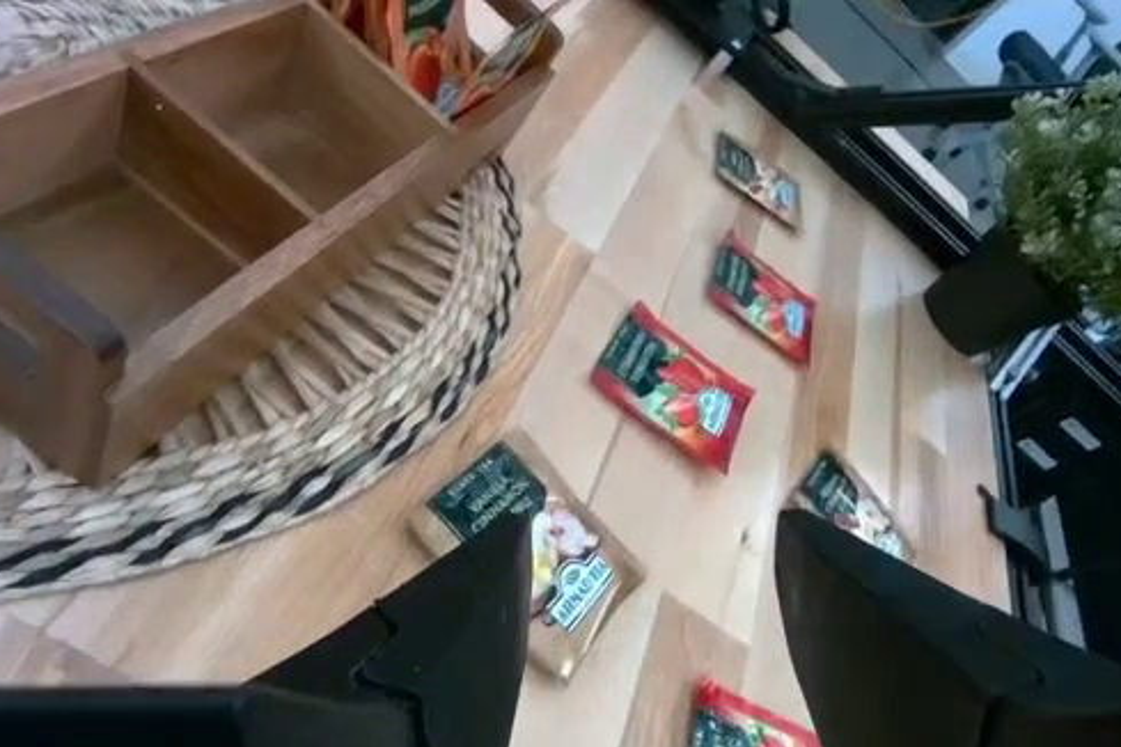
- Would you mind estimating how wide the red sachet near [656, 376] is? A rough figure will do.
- The breadth of the red sachet near [656, 376] is about 0.07m.
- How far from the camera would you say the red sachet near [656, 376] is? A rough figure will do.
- From where the picture was taken, the red sachet near [656, 376] is about 0.35m away.
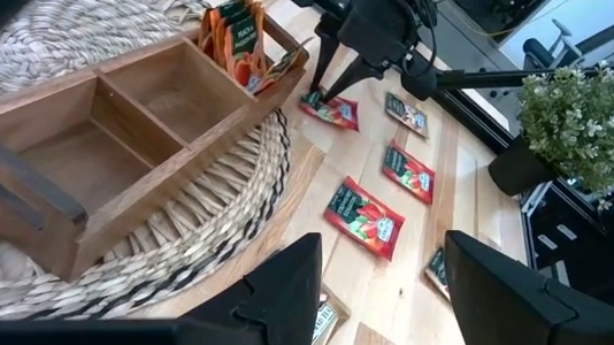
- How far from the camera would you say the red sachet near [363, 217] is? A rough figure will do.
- From where the picture was taken, the red sachet near [363, 217] is about 0.36m away.
